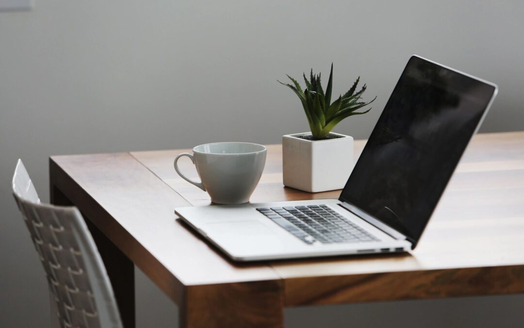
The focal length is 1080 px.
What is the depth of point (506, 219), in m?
1.368
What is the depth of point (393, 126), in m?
1.406
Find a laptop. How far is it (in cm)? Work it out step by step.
Position in the image: (371, 184)
Edges: (235, 260), (495, 95)
Span in the image = √((495 - 235)² + (260 - 95)²) = 308 px
Real span ≈ 37.4 cm
Depth = focal length · real span / span in the image = 1080 · 37.4 / 308 = 131.1 cm
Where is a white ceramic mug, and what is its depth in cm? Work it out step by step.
Position in the image: (227, 169)
Edges: (174, 168), (262, 169)
Span in the image = √((262 - 174)² + (169 - 168)²) = 88 px
Real span ≈ 11.7 cm
Depth = focal length · real span / span in the image = 1080 · 11.7 / 88 = 143.6 cm
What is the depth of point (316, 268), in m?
1.169
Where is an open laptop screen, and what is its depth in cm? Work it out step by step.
Position in the image: (417, 146)
Edges: (378, 218), (456, 72)
Span in the image = √((456 - 378)² + (218 - 72)²) = 166 px
Real span ≈ 20.5 cm
Depth = focal length · real span / span in the image = 1080 · 20.5 / 166 = 133.4 cm
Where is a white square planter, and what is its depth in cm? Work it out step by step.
Position in the image: (316, 163)
Edges: (282, 163), (352, 162)
Span in the image = √((352 - 282)² + (163 - 162)²) = 70 px
Real span ≈ 9.9 cm
Depth = focal length · real span / span in the image = 1080 · 9.9 / 70 = 152.7 cm
